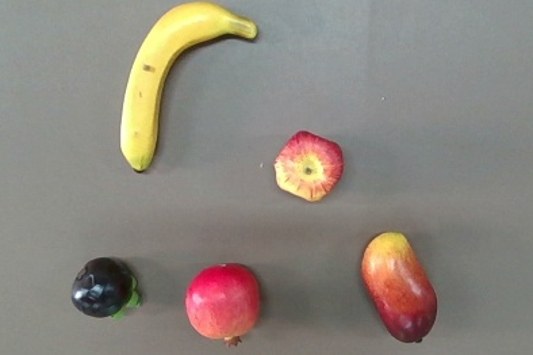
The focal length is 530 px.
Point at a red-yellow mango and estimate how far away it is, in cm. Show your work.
Position in the image: (399, 285)
Edge pixels: (373, 238), (425, 337)
Apparent size = √((425 − 373)² + (337 − 238)²) = 112 px
Physical size ≈ 11.5 cm
Depth = focal length × physical size ÷ apparent size = 530 × 11.5 ÷ 112 = 54.4 cm
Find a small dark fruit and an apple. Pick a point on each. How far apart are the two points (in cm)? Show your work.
Small dark fruit: at (104, 289), depth ≈ 54.2 cm
Apple: at (311, 165), depth ≈ 49.7 cm
Gap in the image plane ≈ 24.7 cm
Depth gap = 54.2 − 49.7 = 4.5 cm
Distance = √(gap in the image plane² + depth gap²) = √(24.7² + 4.5²) = 25.1 cm
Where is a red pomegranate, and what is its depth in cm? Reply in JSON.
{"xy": [225, 302], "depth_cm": 52.5}
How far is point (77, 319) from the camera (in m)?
0.597
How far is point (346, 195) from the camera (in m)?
0.560
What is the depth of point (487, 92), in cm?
53.4
